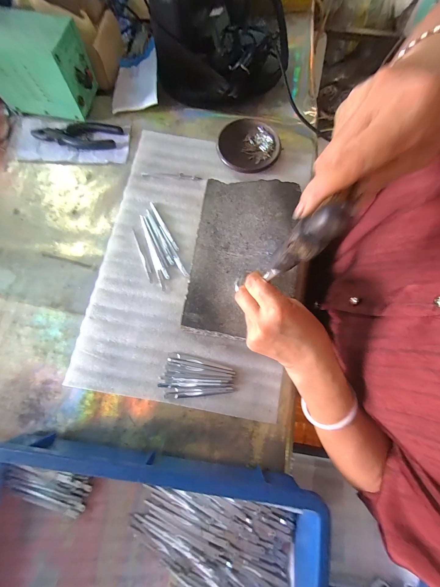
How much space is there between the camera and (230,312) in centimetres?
29.9

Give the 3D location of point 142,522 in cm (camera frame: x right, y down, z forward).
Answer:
(-10.3, 30.5, 29.1)

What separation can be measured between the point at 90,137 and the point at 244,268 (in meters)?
0.403

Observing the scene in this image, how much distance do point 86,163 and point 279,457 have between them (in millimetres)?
594

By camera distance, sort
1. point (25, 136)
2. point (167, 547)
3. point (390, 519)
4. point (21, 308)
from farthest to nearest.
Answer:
1. point (25, 136)
2. point (21, 308)
3. point (167, 547)
4. point (390, 519)

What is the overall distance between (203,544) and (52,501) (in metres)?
0.203

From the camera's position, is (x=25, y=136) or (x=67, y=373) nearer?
(x=67, y=373)

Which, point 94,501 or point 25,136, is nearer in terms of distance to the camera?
point 94,501

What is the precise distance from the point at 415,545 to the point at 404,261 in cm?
26.5

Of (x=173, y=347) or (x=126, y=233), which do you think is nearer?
(x=173, y=347)

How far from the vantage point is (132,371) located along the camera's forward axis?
0.338 metres

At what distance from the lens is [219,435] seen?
32.5 centimetres

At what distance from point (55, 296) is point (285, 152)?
0.481 metres

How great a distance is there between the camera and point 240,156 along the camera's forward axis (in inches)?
15.77

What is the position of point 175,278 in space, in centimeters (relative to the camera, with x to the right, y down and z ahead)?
(-7.3, -2.5, 36.4)

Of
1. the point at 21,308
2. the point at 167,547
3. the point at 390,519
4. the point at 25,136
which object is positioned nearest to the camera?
the point at 390,519

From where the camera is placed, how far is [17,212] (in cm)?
39.3

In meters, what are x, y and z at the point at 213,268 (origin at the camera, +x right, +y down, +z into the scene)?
(-0.009, -0.036, 0.310)

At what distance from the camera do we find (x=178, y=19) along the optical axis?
0.363m

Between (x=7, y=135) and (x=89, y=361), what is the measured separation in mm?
478

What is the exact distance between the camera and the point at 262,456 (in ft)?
1.033

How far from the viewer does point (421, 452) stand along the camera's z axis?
183mm

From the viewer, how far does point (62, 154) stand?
16.27 inches
